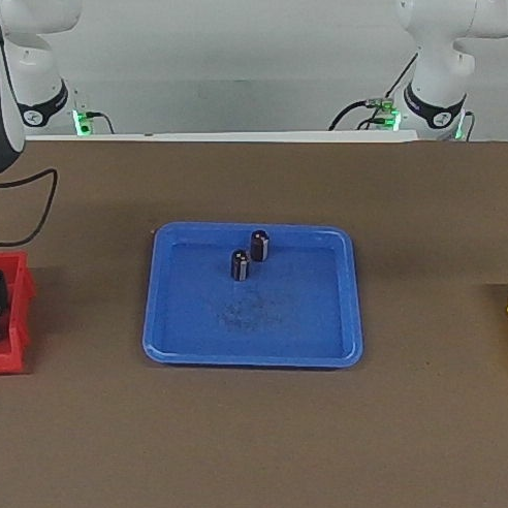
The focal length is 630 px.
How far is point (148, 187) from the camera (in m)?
1.170
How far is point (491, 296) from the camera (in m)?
1.041
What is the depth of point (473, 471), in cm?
87.7
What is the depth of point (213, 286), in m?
1.045
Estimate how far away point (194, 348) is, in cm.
97.2
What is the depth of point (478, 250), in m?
1.093
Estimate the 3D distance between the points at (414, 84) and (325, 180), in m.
0.318
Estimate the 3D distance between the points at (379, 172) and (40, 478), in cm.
79.0
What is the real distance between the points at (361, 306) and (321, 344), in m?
0.092
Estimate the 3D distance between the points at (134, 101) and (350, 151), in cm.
93.2
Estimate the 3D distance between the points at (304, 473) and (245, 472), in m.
0.081
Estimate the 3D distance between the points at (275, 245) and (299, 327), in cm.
16.3
